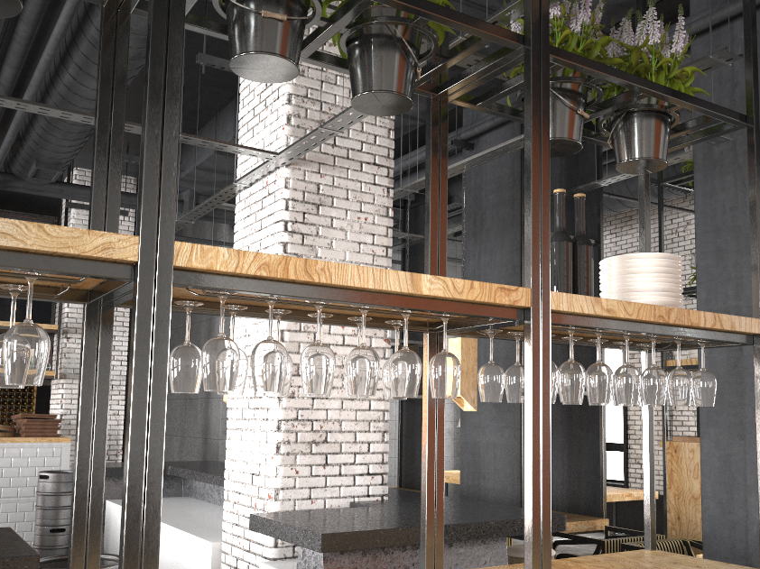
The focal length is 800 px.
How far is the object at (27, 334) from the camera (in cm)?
186.3
